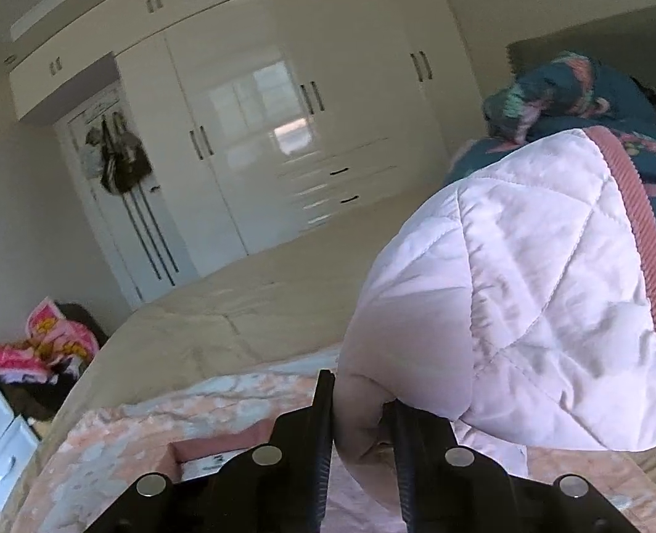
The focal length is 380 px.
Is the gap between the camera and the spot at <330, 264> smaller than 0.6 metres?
nope
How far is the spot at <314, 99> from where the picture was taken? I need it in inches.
About 91.3 inches from the camera.
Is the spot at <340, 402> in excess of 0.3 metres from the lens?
nope
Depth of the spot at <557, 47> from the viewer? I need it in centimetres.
I'd estimate 124.2 centimetres.
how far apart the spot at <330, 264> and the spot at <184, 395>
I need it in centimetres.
Around 63.1 centimetres, point to point.
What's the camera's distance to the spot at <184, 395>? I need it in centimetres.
The depth is 69.9 centimetres.
